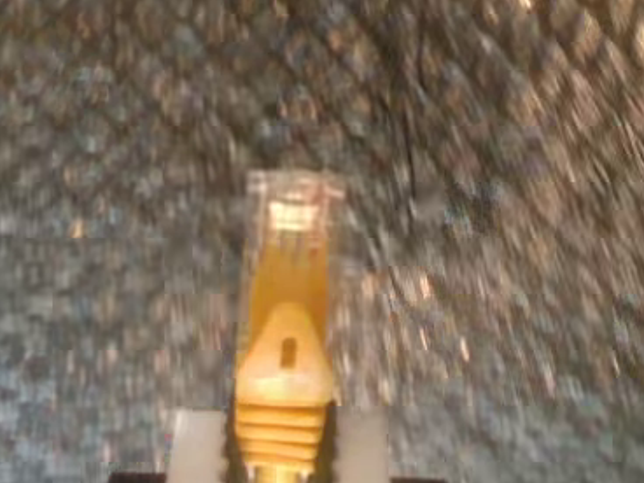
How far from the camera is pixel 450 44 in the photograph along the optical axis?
0.720 feet

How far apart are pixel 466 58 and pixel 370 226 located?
0.136ft

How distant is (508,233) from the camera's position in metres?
0.235

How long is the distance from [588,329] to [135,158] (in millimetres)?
108

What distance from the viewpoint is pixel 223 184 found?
22.9 centimetres

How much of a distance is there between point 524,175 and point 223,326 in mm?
74

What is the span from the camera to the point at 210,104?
0.222m

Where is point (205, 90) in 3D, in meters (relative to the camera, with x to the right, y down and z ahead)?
(-0.024, -0.032, 0.221)

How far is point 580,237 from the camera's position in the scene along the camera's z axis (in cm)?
23.6

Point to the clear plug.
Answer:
(294, 202)

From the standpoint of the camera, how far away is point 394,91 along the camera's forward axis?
8.78 inches

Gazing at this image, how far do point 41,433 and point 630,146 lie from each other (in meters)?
0.146

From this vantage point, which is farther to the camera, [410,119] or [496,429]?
[496,429]

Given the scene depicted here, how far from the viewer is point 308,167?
0.228 metres

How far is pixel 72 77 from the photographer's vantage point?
0.718 ft

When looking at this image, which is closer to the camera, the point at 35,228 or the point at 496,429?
the point at 35,228

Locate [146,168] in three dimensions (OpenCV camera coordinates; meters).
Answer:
(-0.038, -0.016, 0.226)
